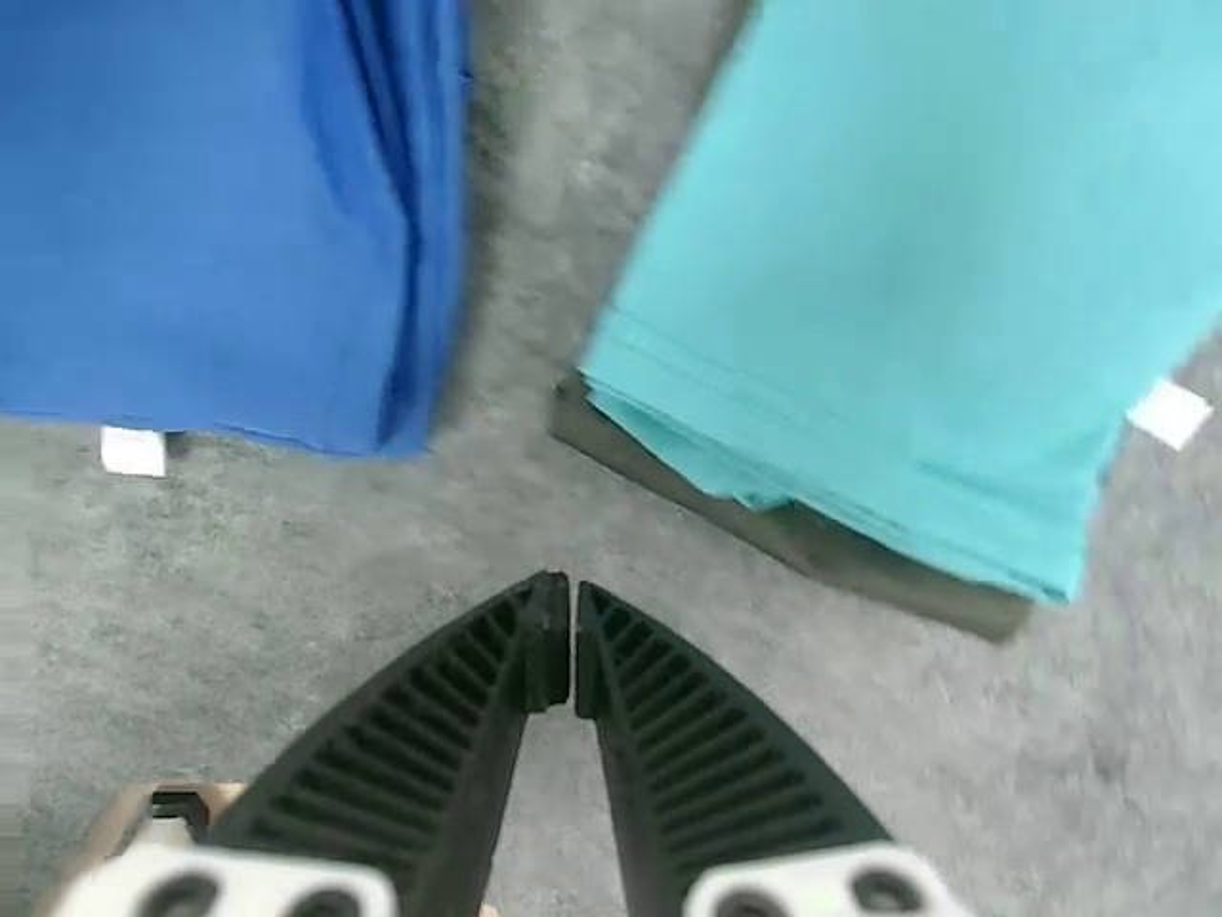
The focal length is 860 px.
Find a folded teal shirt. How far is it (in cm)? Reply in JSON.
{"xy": [917, 287], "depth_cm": 21.9}
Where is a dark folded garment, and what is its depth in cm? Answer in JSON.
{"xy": [917, 598], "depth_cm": 25.5}
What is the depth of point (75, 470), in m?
0.242
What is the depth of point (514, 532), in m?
0.266
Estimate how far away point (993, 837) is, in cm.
31.3
